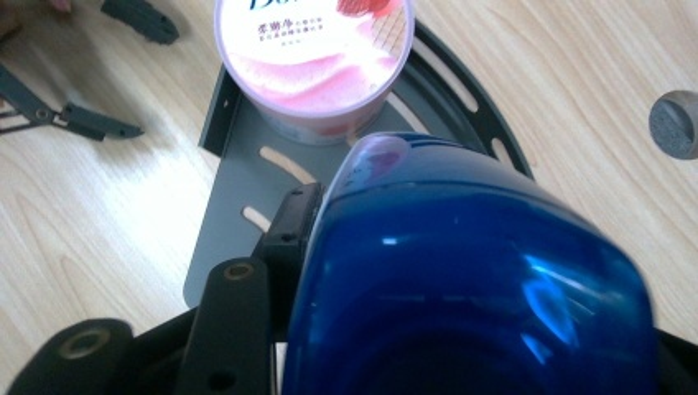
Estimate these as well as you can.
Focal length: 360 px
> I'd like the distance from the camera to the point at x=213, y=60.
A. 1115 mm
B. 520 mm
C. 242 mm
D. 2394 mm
C.
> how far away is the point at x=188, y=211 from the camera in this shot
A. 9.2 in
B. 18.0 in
A.
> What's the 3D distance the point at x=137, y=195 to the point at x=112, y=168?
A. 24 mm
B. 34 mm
A.
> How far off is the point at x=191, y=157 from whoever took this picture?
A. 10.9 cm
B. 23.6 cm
B.
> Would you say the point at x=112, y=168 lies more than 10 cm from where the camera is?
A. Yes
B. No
A.
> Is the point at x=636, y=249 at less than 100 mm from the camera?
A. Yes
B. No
B.
